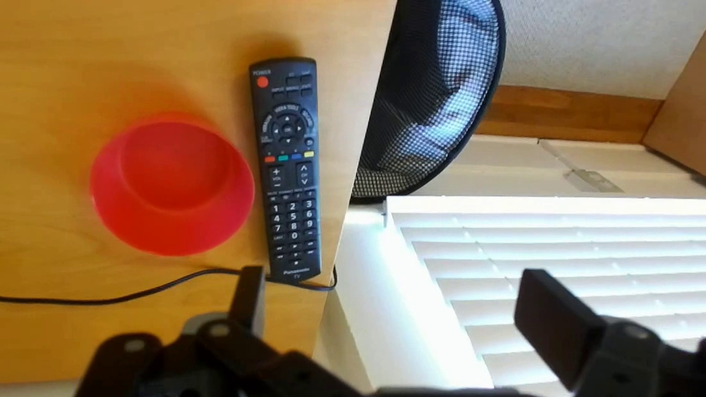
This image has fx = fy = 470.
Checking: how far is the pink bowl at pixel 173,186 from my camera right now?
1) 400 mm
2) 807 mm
1)
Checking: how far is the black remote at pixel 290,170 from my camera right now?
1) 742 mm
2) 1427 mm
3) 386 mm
3)
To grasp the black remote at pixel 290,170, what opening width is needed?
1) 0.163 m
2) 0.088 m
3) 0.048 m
3)
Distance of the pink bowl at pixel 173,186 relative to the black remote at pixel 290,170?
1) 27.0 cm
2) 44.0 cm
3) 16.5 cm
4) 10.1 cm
4)
